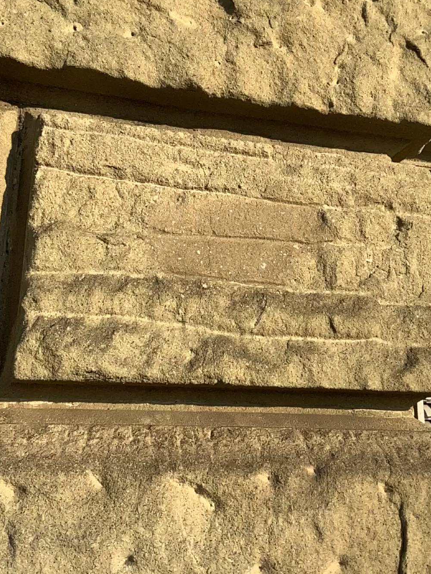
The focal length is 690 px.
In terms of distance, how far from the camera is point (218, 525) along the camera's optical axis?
3.38 feet

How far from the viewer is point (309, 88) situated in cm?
127

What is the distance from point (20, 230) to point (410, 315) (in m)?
0.68

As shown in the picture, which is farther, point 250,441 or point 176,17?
point 176,17

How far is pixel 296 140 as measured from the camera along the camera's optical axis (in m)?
1.32

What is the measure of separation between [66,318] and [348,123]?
0.67 metres

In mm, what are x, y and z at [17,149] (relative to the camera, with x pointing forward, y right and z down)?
(1173, -337, -234)

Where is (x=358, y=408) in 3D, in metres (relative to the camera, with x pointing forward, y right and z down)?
(1.26, 0.26, 0.22)

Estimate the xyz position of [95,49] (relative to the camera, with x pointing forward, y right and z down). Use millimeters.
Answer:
(1151, -204, -402)

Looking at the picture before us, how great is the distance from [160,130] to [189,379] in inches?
17.3

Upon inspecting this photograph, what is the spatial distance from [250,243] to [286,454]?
347mm

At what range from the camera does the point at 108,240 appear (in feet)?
3.62

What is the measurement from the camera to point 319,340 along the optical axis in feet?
3.75

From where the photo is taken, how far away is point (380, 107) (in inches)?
50.8

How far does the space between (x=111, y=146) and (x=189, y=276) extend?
0.26 meters

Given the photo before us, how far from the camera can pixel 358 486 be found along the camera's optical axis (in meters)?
1.09

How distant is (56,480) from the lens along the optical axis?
0.97 metres

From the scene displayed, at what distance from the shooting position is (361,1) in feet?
4.35

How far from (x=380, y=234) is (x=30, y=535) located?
2.49ft

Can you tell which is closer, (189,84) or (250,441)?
(250,441)
